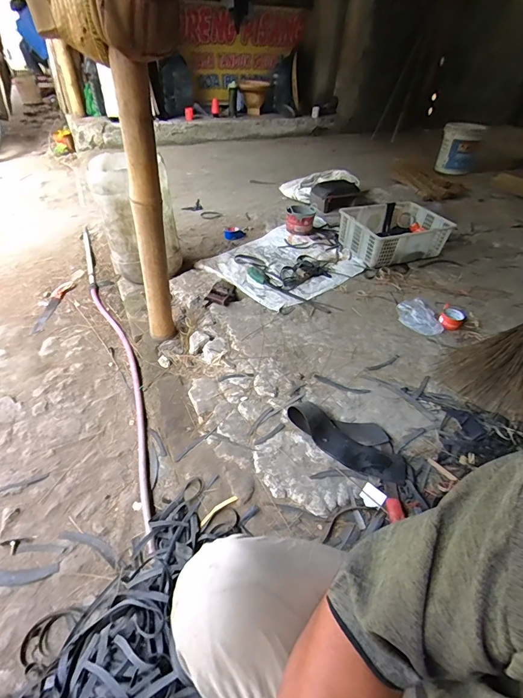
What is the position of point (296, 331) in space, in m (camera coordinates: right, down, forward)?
(0.125, -0.063, 1.274)

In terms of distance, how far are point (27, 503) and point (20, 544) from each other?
9.6cm

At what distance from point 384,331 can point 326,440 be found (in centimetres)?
57.3

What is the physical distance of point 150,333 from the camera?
1.244 m

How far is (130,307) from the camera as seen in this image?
1394 millimetres

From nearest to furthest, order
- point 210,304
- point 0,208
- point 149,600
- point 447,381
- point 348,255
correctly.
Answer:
point 149,600
point 447,381
point 210,304
point 348,255
point 0,208

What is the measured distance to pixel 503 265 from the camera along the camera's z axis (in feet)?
6.003

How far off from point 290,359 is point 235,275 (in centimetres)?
49.1

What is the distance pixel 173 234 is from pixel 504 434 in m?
1.281

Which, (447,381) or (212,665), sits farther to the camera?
(447,381)

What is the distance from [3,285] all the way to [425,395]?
1.753m

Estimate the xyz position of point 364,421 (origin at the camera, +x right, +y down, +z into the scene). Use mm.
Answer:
(288, 203, 1007)

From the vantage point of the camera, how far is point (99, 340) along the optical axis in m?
1.324

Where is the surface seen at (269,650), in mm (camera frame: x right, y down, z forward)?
(7, 266, 318)

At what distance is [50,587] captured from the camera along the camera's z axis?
77.5 cm

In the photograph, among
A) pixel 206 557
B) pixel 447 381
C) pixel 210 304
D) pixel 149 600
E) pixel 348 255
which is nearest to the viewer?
pixel 206 557

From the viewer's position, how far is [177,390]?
3.611 ft

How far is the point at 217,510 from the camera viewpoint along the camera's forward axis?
0.825 metres

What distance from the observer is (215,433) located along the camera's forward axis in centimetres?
96.5

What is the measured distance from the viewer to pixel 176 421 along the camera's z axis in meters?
1.027

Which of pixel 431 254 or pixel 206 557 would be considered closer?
pixel 206 557

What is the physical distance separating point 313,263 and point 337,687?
4.926 feet

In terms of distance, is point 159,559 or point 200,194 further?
point 200,194
